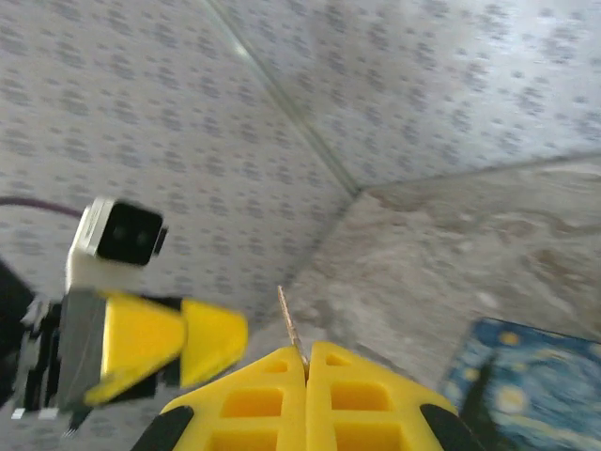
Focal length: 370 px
> Please verify whether the lens is less than 11 in from the spot at pixel (579, 149). Answer yes or no.
No.
> Report the depth value at the spot at pixel (455, 170).
~27.7 in.
> Distance from the spot at pixel (235, 256) to the spot at pixel (362, 338)?
~14.8 in.
> From the camera, how far is the spot at pixel (429, 354)?
~17.9 in.
> Would you say the spot at pixel (377, 133) lies more than 60 in from where the camera is? Answer yes or no.
No.
> Please verify whether the lens is less than 40 in from the spot at pixel (539, 199). Answer yes or no.
Yes.
> Can you tell how far the spot at pixel (235, 256) is from the camera?
~32.3 in.
> From the camera, how far is the spot at pixel (362, 338)?
~21.7 in.
